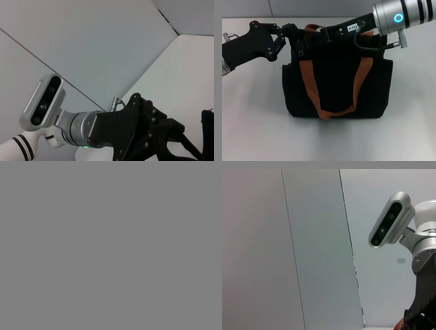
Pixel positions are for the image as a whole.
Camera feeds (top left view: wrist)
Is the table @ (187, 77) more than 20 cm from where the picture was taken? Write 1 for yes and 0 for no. 1
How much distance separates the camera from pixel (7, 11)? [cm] About 60.5 cm from the camera.
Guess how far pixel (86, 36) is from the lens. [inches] Depth: 27.3 in.
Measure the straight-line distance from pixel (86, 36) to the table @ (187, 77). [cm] I'd say 34.9 cm.
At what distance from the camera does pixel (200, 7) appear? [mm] Around 558 mm.
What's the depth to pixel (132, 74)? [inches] Depth: 30.7 in.
